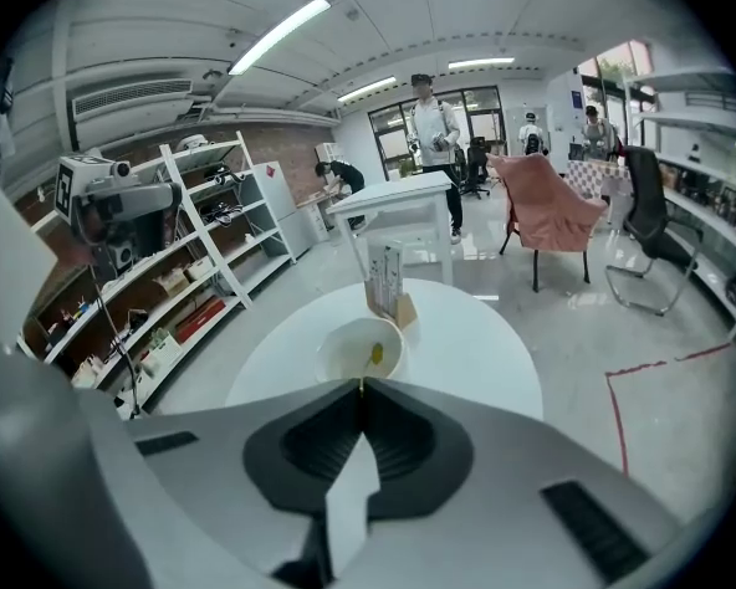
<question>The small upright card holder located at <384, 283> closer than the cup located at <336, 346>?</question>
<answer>No</answer>
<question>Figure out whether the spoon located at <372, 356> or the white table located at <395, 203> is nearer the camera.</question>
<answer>The spoon</answer>
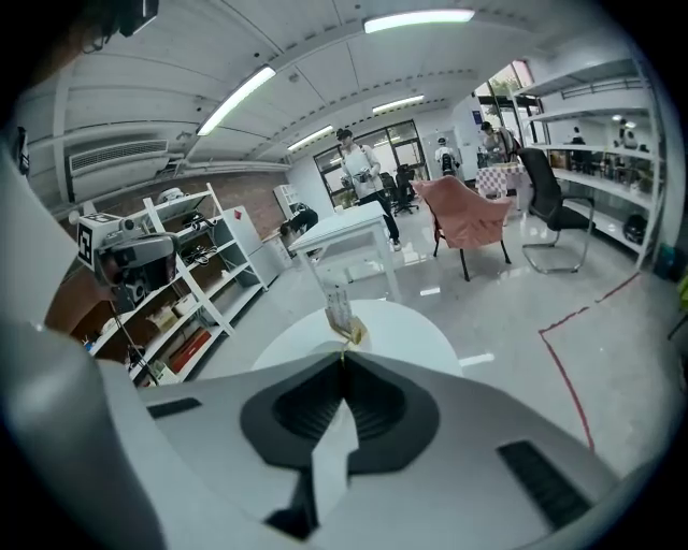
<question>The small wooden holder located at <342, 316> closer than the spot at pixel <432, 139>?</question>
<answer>Yes</answer>
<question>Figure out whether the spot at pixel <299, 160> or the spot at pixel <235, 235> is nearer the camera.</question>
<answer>The spot at pixel <235, 235></answer>
